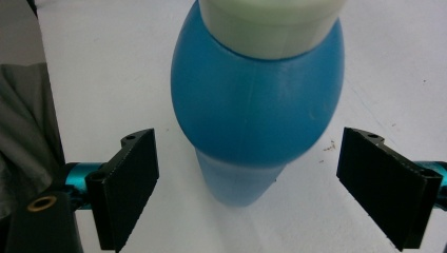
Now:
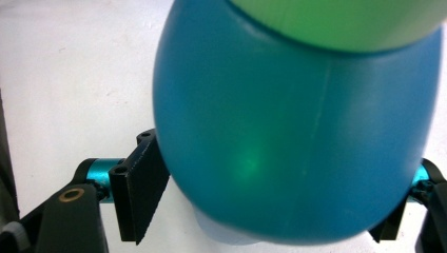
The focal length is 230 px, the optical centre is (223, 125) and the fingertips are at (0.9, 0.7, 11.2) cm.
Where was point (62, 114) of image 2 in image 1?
[97, 96]
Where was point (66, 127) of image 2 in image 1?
[100, 107]
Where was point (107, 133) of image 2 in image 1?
[133, 113]
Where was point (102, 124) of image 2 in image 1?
[130, 105]
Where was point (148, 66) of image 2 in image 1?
[169, 55]
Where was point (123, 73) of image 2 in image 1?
[148, 60]
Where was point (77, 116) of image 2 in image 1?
[109, 98]
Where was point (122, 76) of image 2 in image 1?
[147, 63]
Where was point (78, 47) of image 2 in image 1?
[110, 38]
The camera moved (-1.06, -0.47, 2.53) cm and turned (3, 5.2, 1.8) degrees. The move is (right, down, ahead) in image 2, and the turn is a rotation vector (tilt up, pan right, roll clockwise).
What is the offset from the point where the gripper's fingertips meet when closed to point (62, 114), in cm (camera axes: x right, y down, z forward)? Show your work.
Same point in image 1: (97, 96)
Lens distortion: small
Without the rotation = (97, 96) rotated by (-3, -5.2, -1.8) degrees = (68, 111)
Disparity in x = 68 - 62 = 6 px, too small to triangulate
Depth ≈ 21.2 cm
Right of the camera ≈ -15.0 cm
Down from the camera ≈ -1.1 cm
From the fingertips = (right, down, depth) - fingertips = (-15.0, -1.1, 21.2) - (0.9, 0.7, 11.2) = (-15.9, -1.8, 10.0) cm
Is that point where the fingertips would close? no
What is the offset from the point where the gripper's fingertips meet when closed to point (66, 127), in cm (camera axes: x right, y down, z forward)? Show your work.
Same point in image 1: (100, 107)
Lens distortion: small
Without the rotation = (100, 107) rotated by (-3, -5.2, -1.8) degrees = (72, 123)
Disparity in x = 72 - 66 = 6 px, too small to triangulate
Depth ≈ 20.7 cm
Right of the camera = (x - centre x) * depth / focal length = (66 - 223) * 20.7 / 230 = -14.1 cm
Down from the camera = (y - centre y) * depth / focal length = (127 - 125) * 20.7 / 230 = 0.2 cm
From the fingertips = (right, down, depth) - fingertips = (-14.1, 0.2, 20.7) - (0.9, 0.7, 11.2) = (-15.0, -0.5, 9.5) cm
Is that point where the fingertips would close? no
